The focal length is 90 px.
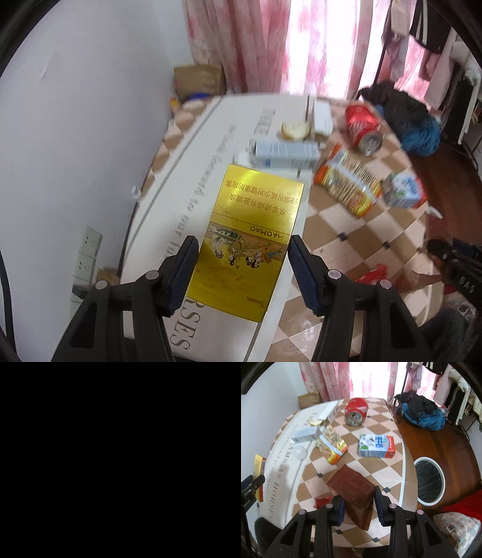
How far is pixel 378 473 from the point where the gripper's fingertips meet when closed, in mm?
94

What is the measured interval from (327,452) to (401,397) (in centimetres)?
105.7

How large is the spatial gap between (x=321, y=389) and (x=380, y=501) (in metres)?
1.020

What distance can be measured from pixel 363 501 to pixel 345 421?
10.90 inches

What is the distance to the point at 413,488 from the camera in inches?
7.60

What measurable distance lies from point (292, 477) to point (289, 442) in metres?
0.156

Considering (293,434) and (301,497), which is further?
(293,434)

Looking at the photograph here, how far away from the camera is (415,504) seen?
0.176 m

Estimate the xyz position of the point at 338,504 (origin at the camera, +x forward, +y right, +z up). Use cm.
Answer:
(7.9, -2.1, -3.7)

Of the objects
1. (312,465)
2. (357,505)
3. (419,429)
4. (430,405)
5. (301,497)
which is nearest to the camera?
(357,505)

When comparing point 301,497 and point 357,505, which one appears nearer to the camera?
point 357,505

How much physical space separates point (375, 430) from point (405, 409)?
0.777 m

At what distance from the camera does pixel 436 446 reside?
739mm

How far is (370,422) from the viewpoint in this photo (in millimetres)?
284

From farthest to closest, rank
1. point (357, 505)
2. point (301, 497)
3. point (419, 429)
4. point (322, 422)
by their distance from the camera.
point (419, 429) → point (322, 422) → point (301, 497) → point (357, 505)

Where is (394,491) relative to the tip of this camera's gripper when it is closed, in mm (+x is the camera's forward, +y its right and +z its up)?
(64, 75, -24)

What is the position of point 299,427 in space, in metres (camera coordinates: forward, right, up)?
(0.307, -0.259, 0.156)

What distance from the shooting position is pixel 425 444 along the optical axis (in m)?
0.751

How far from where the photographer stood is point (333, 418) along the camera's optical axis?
0.290 meters

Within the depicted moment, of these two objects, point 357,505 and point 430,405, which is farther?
point 430,405

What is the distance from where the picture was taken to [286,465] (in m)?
0.235

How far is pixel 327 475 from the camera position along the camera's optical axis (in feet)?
0.710

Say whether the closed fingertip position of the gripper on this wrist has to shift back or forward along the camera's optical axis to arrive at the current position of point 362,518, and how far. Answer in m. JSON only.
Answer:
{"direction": "back", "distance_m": 0.041}

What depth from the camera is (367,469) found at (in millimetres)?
218

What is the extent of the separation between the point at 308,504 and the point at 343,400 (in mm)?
445

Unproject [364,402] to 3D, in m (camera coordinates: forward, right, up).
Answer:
(0.261, 0.012, 0.208)

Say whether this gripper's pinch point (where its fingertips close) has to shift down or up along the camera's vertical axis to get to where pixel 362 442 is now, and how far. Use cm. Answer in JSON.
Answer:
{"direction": "up", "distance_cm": 8.6}
